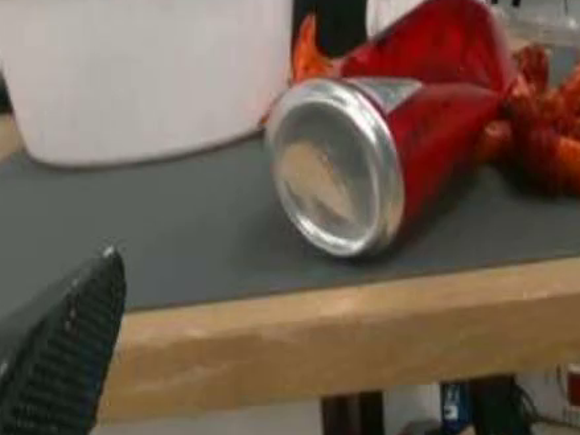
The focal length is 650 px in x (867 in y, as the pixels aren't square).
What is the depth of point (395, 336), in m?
0.21
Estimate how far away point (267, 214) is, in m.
0.30
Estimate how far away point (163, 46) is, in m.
0.38
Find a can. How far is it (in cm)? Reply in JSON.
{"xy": [365, 148], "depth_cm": 21.9}
